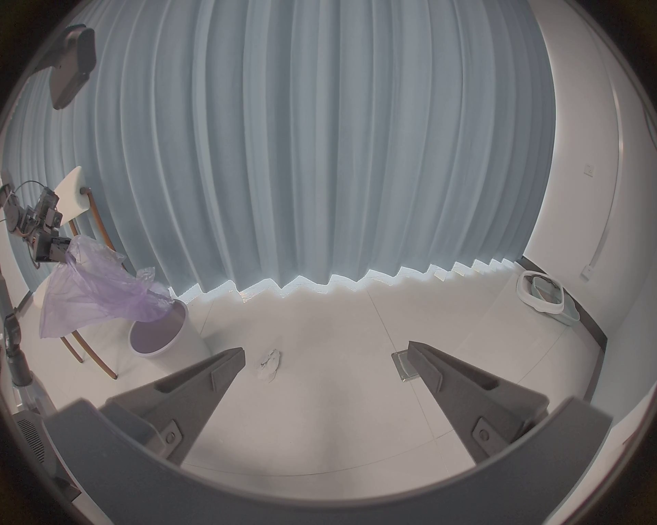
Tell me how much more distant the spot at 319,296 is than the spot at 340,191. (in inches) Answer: 7.0 in.
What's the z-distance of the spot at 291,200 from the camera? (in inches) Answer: 28.2 in.
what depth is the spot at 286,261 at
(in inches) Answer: 32.7 in.
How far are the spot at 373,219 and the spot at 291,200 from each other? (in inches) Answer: 14.6 in.
